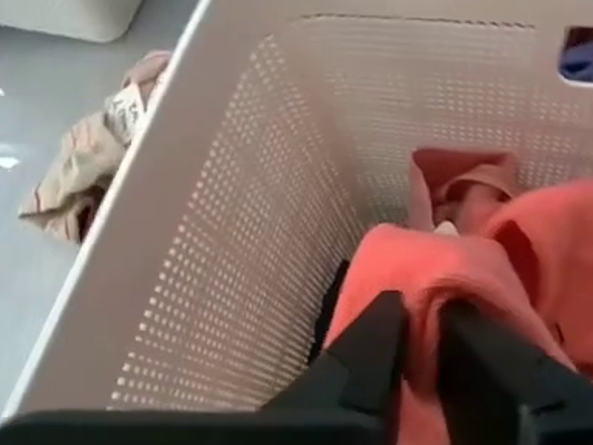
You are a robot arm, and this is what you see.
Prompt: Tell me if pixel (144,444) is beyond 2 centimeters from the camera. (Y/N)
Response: Y.

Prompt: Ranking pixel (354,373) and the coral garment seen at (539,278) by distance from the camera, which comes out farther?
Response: I'd go with the coral garment seen at (539,278).

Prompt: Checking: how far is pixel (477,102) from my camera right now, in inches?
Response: 7.4 inches from the camera.

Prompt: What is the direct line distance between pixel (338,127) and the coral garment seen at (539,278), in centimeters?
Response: That's roughly 10.9 centimeters.

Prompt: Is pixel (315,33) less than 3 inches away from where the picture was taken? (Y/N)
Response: N.

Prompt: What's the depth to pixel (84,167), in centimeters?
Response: 37.6 centimeters, roughly.

